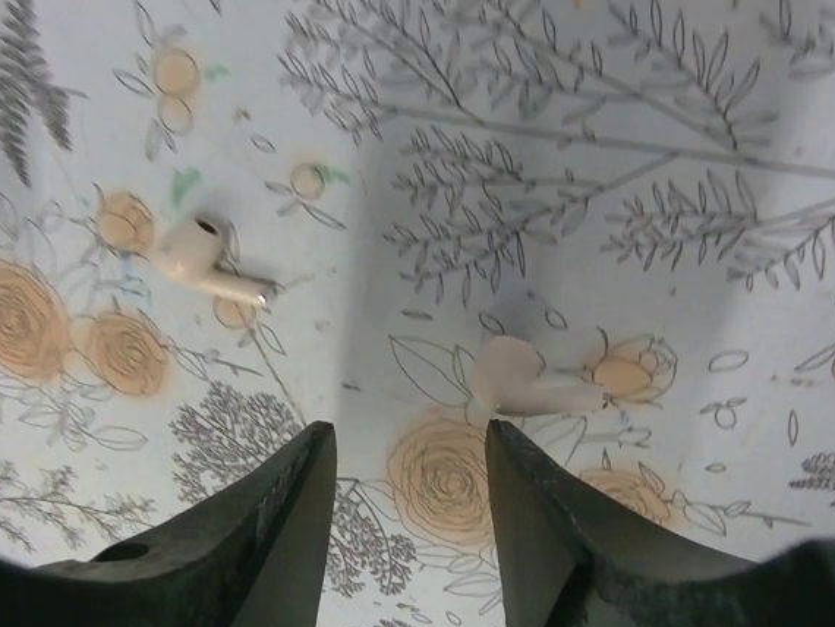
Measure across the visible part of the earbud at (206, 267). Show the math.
Physical size ~ 2.5 cm
Edge pixels: (171, 229), (239, 302)
Apparent size = sqrt((239 - 171)**2 + (302 - 229)**2) = 100 px
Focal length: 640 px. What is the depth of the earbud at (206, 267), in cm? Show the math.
Depth = focal length * physical size / apparent size = 640 * 2.5 / 100 = 16.0 cm
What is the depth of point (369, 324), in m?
0.165
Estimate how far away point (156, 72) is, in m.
0.158
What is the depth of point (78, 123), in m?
0.169
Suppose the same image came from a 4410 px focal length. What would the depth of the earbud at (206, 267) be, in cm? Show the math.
Depth = focal length * physical size / apparent size = 4410 * 2.5 / 100 = 110.2 cm
